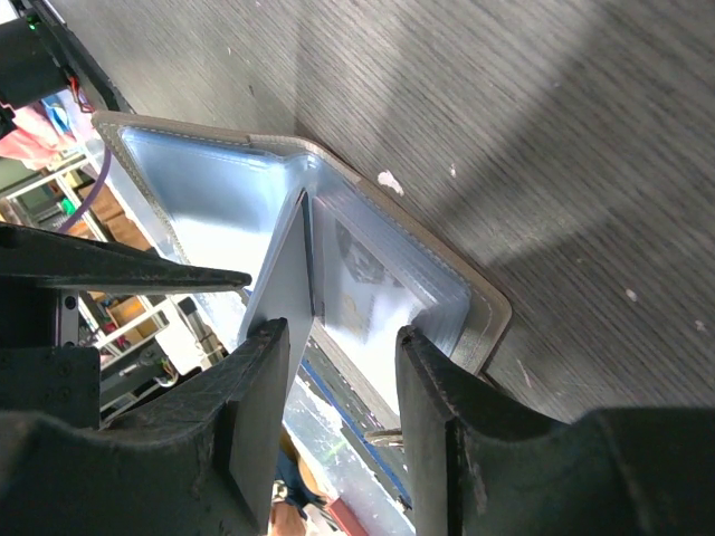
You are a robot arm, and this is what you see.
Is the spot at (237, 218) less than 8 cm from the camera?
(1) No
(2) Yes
(1)
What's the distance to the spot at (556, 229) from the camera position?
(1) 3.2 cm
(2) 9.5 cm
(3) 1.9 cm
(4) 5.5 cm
(2)
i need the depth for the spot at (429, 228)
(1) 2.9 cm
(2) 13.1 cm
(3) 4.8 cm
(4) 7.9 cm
(2)
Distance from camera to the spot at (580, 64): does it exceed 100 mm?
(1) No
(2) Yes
(1)
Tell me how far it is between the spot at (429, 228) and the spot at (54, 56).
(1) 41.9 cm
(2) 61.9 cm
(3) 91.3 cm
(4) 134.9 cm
(1)
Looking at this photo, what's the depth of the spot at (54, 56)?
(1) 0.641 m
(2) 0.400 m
(2)
